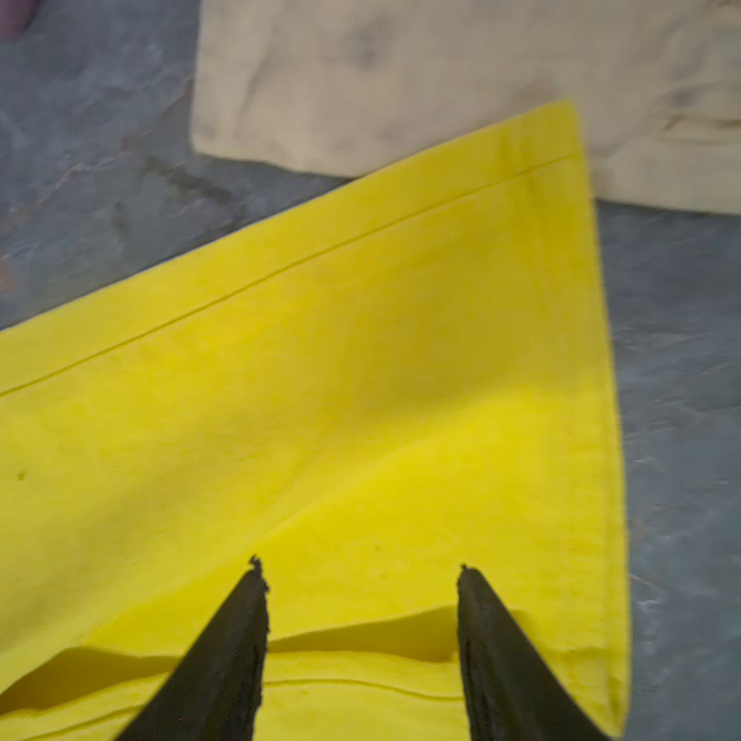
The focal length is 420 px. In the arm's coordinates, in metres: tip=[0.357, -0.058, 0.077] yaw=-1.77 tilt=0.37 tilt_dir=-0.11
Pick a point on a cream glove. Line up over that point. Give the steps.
Cream glove: pixel (404, 96)
Where the gripper would land: (365, 484)
Gap right in the picture ≈ 0.012 m
Gap up in the picture ≈ 0.129 m
Picture right, in the arm's axes = (cos(yaw), sin(yaw)) = (cos(-1.77), sin(-1.77)) = (-0.198, -0.980)
Picture up, in the arm's axes = (-sin(yaw), cos(yaw)) = (0.980, -0.198)
Move = gap right × picture right + gap up × picture up = 0.012 × (-0.198, -0.980) + 0.129 × (0.980, -0.198) = (0.124, -0.037) m
Target = tip + move = (0.357, -0.058) + (0.124, -0.037) = (0.481, -0.095) m
Length of the move = √(0.124² + (-0.037)²) = 0.129 m
Already lined up (within 0.02 m)? 0.129 ≥ 0.02, so no
